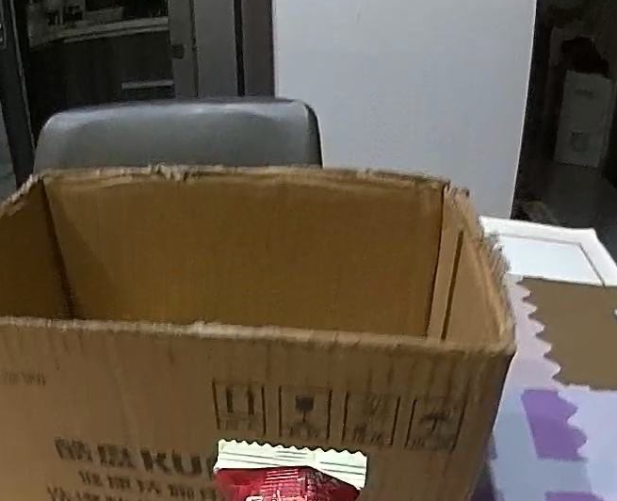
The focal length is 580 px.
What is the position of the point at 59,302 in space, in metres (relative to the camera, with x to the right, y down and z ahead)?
(-0.150, 0.027, 0.329)

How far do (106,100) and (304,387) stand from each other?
3489mm

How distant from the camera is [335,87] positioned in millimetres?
1315

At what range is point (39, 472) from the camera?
0.213m

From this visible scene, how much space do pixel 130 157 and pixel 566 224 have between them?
222.2cm

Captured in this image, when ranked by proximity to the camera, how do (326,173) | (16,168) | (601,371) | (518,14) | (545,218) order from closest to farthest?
(326,173)
(601,371)
(518,14)
(16,168)
(545,218)

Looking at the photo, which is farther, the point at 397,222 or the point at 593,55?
the point at 593,55

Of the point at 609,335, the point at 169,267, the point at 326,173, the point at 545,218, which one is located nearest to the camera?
the point at 326,173

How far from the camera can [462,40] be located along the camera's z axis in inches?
48.56

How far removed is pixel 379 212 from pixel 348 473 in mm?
197

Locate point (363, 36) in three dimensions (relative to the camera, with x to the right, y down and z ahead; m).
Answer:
(0.124, -0.491, 1.254)

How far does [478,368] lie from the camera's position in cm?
16.5

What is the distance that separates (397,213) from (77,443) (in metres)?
0.188

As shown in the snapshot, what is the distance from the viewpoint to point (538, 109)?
327.1 centimetres

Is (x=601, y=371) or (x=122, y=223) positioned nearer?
(x=122, y=223)

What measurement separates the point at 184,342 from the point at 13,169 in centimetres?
164.2

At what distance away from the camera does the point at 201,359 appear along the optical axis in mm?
173

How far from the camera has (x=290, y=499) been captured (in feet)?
0.343

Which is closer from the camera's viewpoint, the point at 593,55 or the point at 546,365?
the point at 546,365

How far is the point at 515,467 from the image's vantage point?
308mm

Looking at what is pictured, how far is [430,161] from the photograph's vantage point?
137.3 cm

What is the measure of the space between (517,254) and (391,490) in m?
0.417

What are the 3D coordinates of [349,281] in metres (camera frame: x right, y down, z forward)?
(0.022, 0.017, 0.318)
